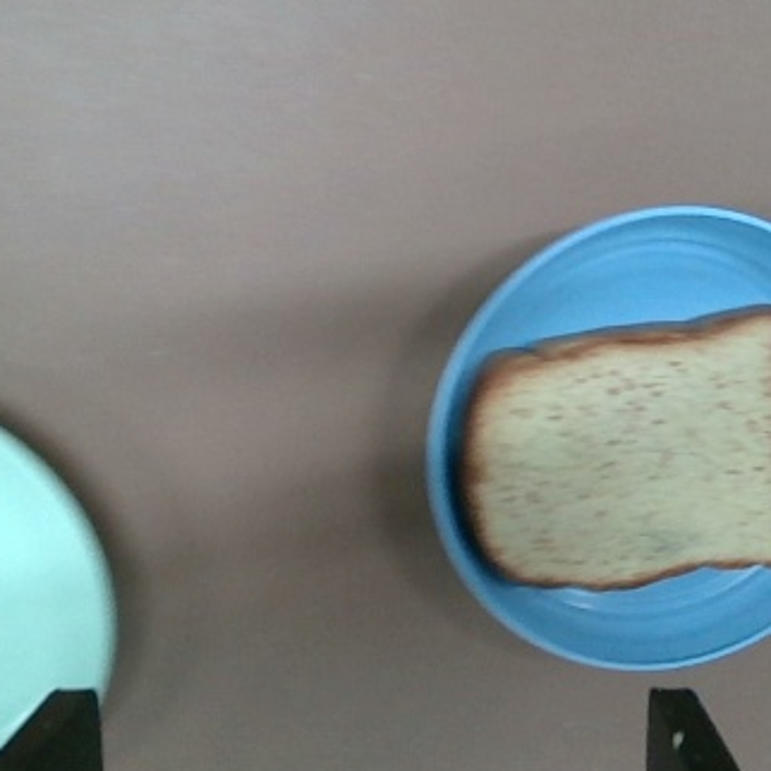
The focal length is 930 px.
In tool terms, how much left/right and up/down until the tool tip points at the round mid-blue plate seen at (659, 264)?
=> Right by 0.102 m, then up by 0.081 m.
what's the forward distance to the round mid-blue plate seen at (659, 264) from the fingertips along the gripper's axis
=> 0.228 m.
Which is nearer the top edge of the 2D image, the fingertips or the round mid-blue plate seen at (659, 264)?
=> The round mid-blue plate seen at (659, 264).
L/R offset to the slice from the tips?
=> Right by 0.089 m.
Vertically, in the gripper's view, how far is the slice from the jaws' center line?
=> Up by 0.005 m.
